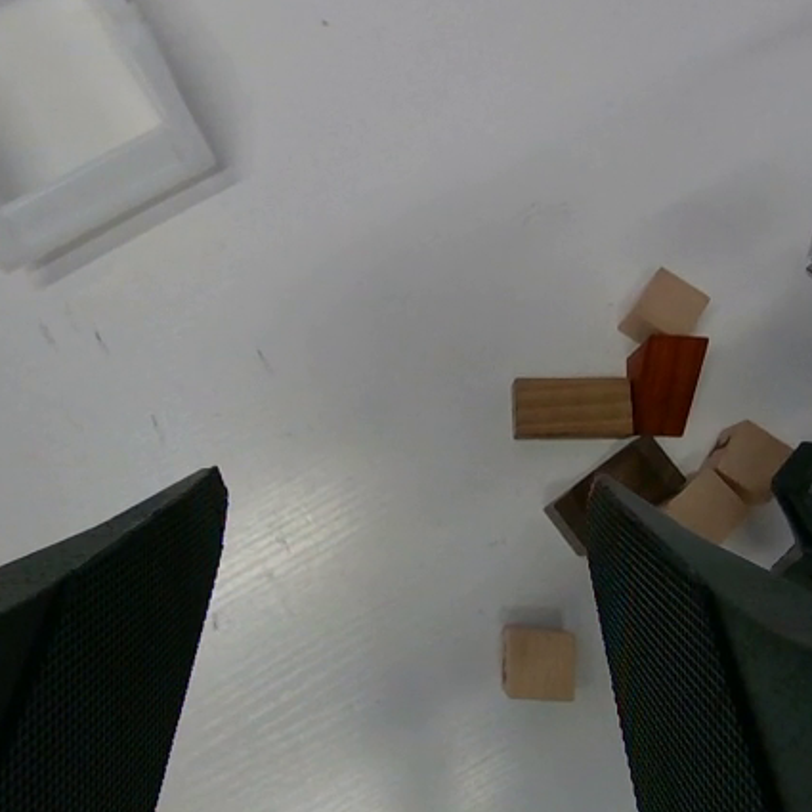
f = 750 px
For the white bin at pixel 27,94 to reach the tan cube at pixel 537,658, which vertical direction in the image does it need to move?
down
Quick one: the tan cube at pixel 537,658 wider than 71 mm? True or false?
false
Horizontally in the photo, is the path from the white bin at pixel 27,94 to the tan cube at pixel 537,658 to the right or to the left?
right
